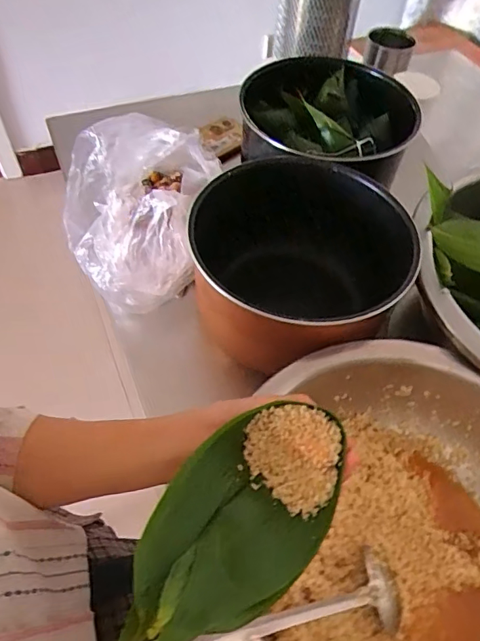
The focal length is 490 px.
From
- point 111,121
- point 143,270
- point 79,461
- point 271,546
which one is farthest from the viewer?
point 111,121

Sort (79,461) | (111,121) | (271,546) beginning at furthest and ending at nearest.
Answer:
(111,121) → (79,461) → (271,546)

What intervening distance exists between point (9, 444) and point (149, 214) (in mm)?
264

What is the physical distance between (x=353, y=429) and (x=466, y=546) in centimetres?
14.1

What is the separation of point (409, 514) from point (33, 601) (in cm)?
32.1

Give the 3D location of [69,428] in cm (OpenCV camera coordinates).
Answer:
(-12.7, 8.1, 36.4)

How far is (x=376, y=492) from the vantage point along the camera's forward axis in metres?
0.449

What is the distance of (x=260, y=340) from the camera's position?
47.3 cm

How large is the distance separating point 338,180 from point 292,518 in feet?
1.304

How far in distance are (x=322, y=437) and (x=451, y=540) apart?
21.3 centimetres

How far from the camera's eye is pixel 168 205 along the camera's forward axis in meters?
0.496

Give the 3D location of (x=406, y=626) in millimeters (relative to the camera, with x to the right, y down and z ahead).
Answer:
(139, 256, 407)

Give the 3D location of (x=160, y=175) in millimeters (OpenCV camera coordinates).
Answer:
(-114, -207, 695)

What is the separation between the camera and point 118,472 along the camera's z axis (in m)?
0.343

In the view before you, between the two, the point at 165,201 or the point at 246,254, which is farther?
the point at 246,254

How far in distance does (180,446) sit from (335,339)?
19.5 centimetres

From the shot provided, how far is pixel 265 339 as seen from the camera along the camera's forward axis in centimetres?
46.6

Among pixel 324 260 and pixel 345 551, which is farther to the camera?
pixel 324 260

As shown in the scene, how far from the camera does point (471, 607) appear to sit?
421mm

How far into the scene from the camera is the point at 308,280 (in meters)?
0.636

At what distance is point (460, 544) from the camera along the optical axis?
0.446 meters

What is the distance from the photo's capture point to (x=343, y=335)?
460 millimetres

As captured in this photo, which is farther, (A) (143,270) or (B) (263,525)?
(A) (143,270)
